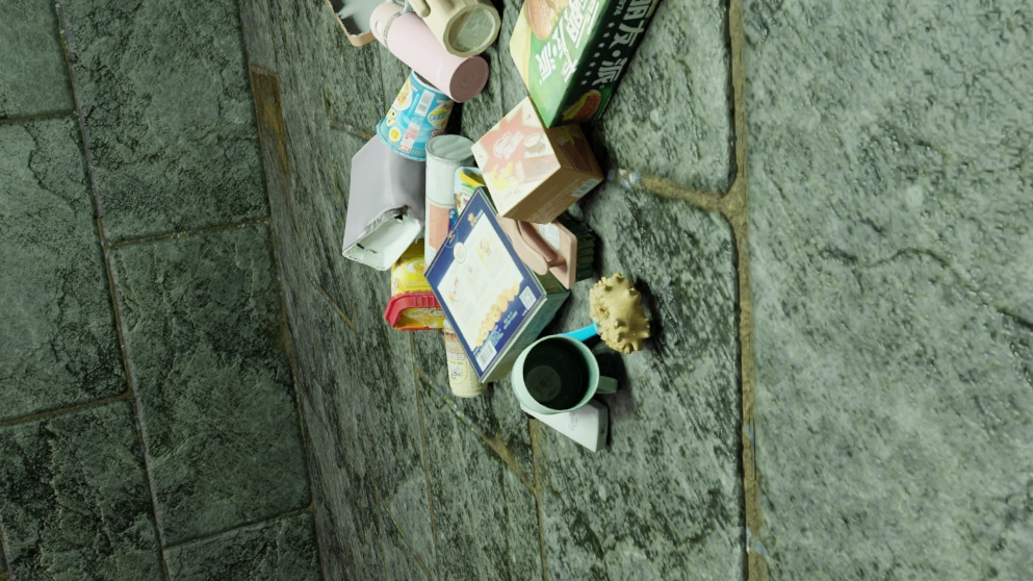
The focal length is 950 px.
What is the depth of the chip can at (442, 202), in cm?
136.9
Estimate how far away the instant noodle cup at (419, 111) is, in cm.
135.3
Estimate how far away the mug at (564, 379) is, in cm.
105.6
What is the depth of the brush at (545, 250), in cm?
107.8
